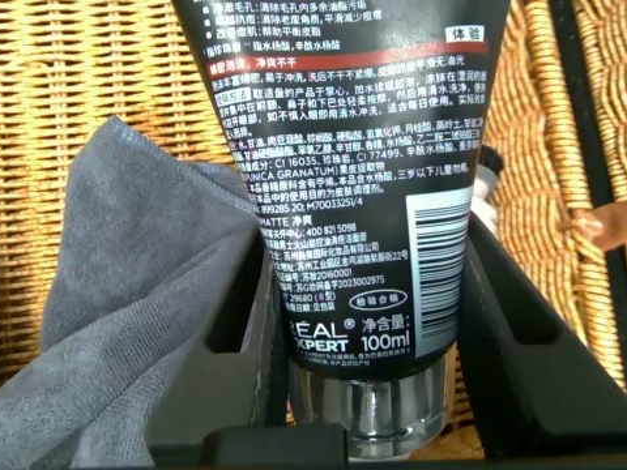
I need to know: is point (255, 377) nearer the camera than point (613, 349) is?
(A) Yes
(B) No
A
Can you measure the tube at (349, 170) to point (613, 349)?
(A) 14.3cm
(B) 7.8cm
A
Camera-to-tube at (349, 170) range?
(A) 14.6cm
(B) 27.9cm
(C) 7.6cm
C
